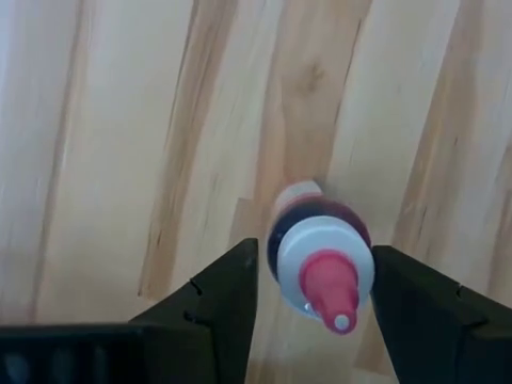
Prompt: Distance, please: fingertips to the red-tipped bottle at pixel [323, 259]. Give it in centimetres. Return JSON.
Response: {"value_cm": 2.1}

